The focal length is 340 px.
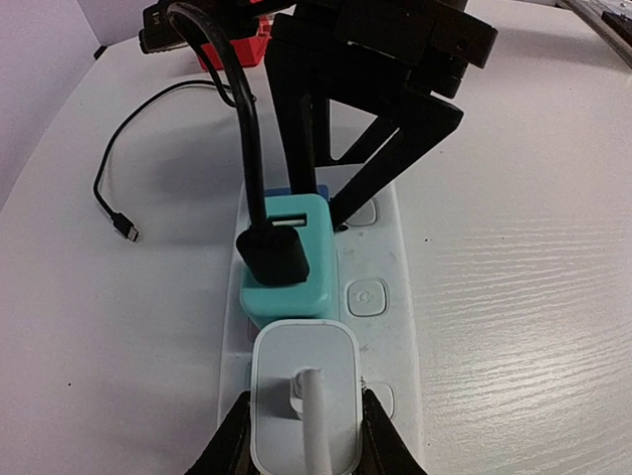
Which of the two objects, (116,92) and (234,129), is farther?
(116,92)

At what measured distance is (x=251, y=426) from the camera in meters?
0.074

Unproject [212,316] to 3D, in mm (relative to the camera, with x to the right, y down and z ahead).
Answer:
(-53, 41, 167)

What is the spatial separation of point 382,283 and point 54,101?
494mm

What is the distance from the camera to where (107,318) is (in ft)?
0.567

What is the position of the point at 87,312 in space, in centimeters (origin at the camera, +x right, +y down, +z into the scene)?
(-14.1, 4.7, 17.6)

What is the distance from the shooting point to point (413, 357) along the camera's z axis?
118 millimetres

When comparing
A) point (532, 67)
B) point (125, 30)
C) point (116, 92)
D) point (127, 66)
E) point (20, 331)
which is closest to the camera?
point (20, 331)

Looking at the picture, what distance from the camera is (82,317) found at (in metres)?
0.175

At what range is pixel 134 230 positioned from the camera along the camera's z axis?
0.648 ft

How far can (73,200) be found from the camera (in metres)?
0.230

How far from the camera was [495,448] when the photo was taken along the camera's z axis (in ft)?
0.383

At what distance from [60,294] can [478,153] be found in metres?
0.294

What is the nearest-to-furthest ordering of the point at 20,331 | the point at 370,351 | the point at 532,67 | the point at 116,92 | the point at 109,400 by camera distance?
the point at 370,351 < the point at 109,400 < the point at 20,331 < the point at 532,67 < the point at 116,92

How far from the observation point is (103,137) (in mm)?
268

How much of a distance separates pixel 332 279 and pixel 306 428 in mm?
39

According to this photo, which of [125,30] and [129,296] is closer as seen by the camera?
[129,296]

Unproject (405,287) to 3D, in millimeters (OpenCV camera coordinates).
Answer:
(35, 20, 132)

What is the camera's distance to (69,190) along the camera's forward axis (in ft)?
0.779

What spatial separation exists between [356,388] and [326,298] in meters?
0.024

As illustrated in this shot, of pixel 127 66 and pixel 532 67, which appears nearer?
pixel 532 67

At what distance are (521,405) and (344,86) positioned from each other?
0.503 ft

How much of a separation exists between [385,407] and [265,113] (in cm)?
21.4
